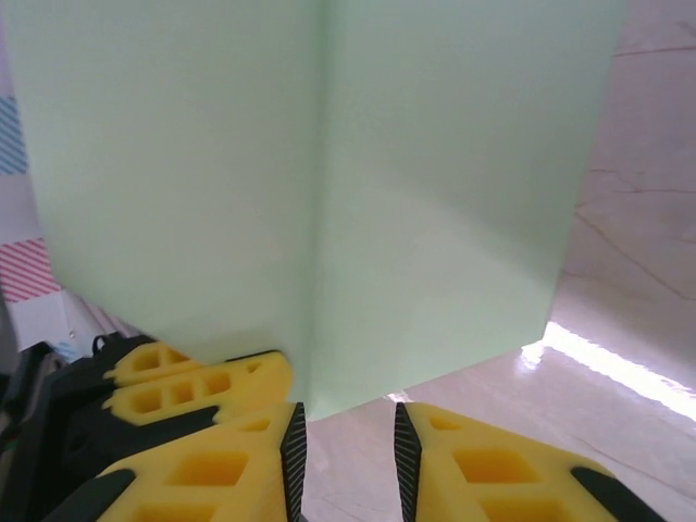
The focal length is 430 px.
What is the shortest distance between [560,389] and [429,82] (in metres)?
0.096

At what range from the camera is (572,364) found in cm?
11.5

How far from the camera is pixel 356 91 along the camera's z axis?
0.475 ft

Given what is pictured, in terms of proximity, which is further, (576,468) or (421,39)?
(421,39)

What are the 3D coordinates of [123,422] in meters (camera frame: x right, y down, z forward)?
(-0.072, 0.052, 0.138)

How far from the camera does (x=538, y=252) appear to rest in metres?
0.115

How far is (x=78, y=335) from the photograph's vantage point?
0.571m

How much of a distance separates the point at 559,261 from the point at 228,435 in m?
0.090

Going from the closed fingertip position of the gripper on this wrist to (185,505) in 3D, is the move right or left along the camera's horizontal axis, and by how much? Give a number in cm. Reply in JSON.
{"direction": "left", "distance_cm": 2.3}

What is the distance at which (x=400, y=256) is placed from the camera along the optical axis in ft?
0.488

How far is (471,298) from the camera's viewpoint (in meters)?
0.133

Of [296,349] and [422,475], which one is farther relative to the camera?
[296,349]

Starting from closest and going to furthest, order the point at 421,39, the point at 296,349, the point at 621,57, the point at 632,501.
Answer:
the point at 632,501 < the point at 621,57 < the point at 421,39 < the point at 296,349

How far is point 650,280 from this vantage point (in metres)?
0.098

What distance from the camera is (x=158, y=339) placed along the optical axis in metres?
0.160

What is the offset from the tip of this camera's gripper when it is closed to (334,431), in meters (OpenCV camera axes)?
(-0.006, 0.045, 0.111)

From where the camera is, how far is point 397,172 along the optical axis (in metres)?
0.141

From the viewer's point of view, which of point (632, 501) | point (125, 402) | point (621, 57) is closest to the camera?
point (632, 501)

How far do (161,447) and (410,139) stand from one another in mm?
107

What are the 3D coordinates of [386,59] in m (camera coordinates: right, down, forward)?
(0.014, -0.064, 0.133)

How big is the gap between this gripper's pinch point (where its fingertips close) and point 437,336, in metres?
0.062

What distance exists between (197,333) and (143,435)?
0.039 m

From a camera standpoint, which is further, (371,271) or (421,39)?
(371,271)

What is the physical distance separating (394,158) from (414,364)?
0.243ft

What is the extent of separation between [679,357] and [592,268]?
0.027 metres

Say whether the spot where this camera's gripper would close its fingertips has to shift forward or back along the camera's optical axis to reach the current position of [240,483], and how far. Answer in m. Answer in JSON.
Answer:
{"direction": "back", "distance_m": 0.033}

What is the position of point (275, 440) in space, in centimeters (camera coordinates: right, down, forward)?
(-1.1, 3.0, 7.2)
